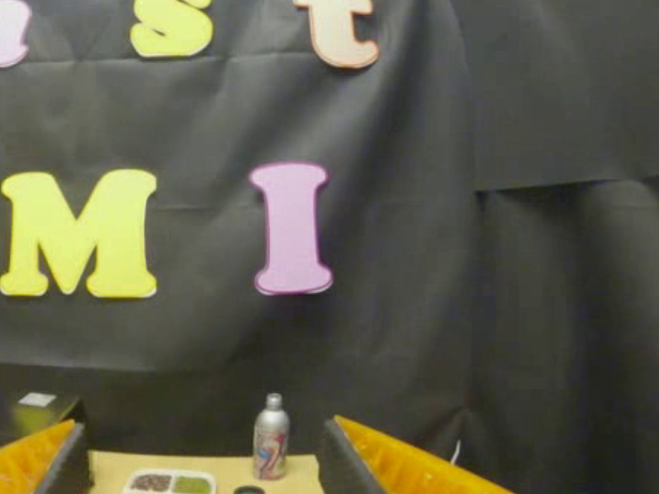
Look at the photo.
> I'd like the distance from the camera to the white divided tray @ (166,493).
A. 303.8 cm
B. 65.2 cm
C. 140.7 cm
B
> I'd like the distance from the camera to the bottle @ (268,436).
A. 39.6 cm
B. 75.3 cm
B
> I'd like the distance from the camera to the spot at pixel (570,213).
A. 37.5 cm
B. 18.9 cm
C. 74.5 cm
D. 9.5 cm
C
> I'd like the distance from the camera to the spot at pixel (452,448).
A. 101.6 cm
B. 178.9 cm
A
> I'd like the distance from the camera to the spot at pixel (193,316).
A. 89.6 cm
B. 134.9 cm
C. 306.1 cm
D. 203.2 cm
A
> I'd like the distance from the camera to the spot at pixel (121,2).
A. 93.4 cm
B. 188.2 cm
A
